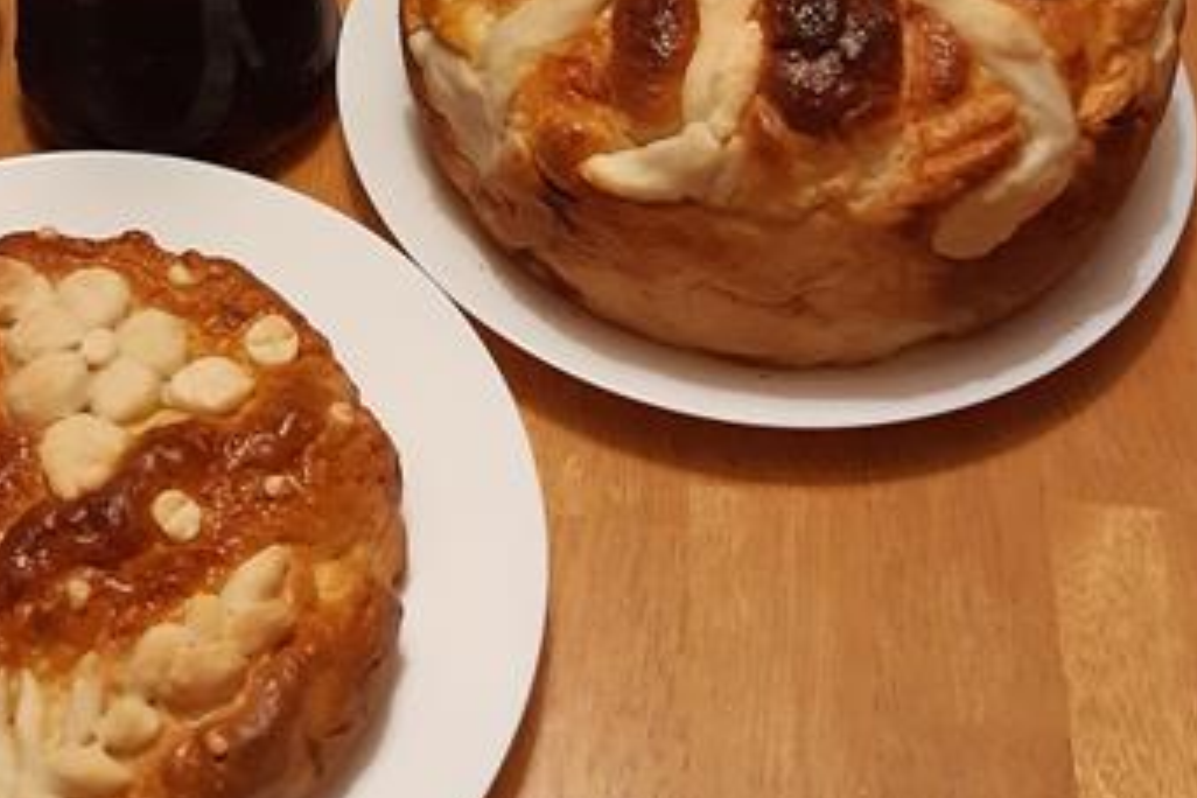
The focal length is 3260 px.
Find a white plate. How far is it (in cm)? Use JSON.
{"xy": [712, 376], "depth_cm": 93.1}
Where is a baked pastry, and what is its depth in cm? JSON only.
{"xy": [796, 8], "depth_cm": 90.3}
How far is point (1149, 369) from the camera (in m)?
0.947
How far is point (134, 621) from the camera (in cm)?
82.6
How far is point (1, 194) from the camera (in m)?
0.970
